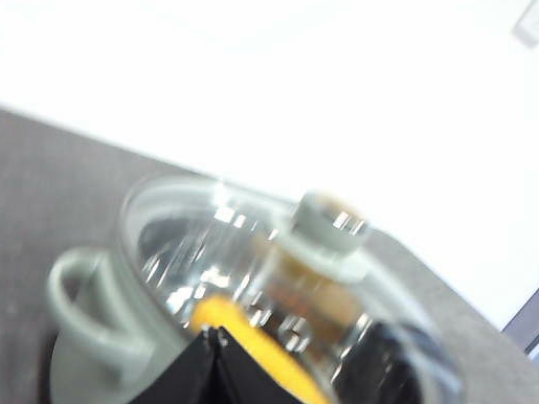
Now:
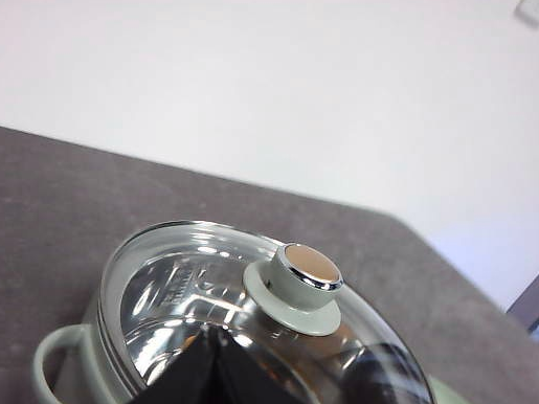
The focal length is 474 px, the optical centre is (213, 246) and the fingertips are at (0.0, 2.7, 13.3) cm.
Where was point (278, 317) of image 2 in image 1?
[304, 258]
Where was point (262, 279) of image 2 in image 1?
[286, 226]
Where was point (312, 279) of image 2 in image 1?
[339, 223]
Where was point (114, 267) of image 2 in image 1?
[131, 208]
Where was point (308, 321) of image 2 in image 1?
[333, 264]
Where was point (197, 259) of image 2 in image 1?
[210, 227]
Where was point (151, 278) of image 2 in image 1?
[164, 236]
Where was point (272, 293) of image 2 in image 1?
[299, 234]
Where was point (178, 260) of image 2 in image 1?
[191, 225]
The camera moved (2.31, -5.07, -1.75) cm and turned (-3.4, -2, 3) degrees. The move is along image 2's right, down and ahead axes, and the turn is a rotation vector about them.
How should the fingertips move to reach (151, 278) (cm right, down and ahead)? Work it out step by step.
Same point in image 1: (164, 236)
Lens distortion: small
Without the rotation = (164, 236) rotated by (3.4, 2, -3) degrees = (179, 210)
Shift in y = 210 − 278 = -68 px
Pixels from centre = 210 − 246 = -36 px
Depth = (focal length × move down − pixels from centre × move ahead) ÷ shift = (474 × (-5.07) − (-36) × (-1.75)) ÷ (-68) = (-2403.18 − 63) ÷ (-68) = -2466.18 ÷ (-68) = 36.3 cm
Right of the camera = (x − centre x) × depth ÷ focal length = (151 − 213) × 36.3 ÷ 474 = -4.7 cm
Down from the camera = (y − centre y) × depth ÷ focal length = (278 − 246) × 36.3 ÷ 474 = 2.5 cm
From the fingertips = (right, down, depth) − fingertips = (-4.7, 2.5, 36.3) − (0.0, 2.7, 13.3) = (-4.7, -0.2, 23.0) cm
Between the fingers? no
